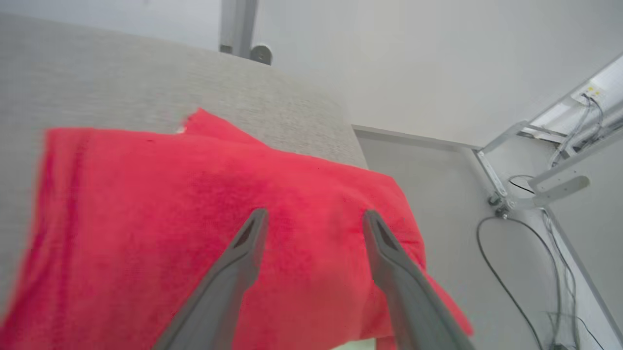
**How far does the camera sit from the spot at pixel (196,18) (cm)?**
36.2 centimeters

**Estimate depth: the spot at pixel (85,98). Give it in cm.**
17.3 centimeters

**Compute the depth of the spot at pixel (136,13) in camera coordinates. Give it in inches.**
13.1 inches

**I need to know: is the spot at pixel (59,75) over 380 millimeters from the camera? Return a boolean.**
false

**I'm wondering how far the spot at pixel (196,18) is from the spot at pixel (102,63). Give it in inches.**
8.6 inches

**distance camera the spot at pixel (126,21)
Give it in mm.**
339 millimeters

